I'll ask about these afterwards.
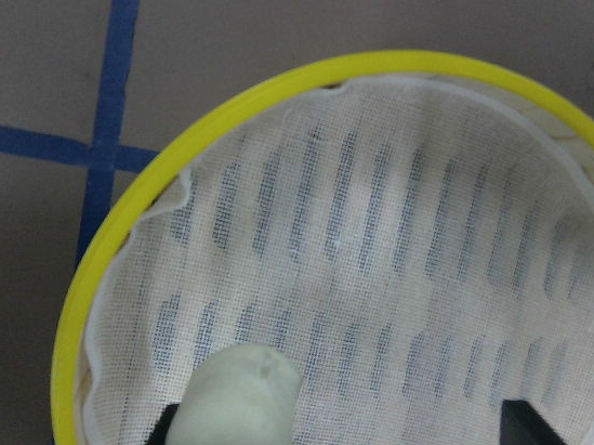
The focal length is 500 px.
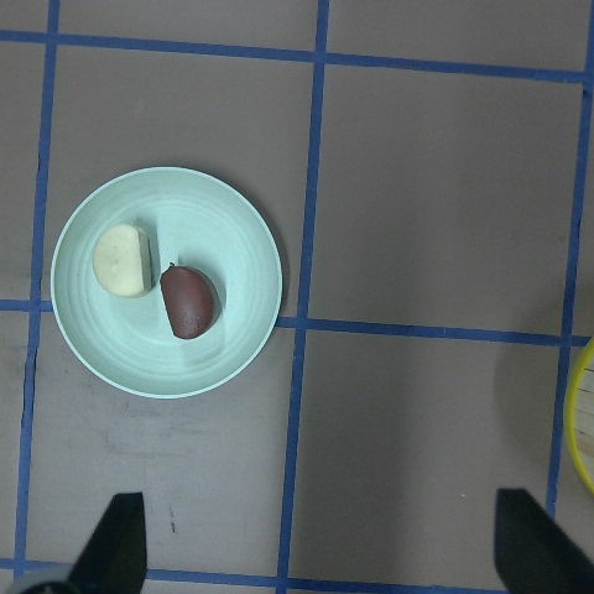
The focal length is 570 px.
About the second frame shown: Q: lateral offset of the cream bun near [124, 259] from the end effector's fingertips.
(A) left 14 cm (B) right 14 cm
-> (A)
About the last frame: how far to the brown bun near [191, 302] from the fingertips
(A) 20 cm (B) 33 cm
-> (B)
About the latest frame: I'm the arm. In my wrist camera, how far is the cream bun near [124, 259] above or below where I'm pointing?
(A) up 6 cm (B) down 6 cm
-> (A)
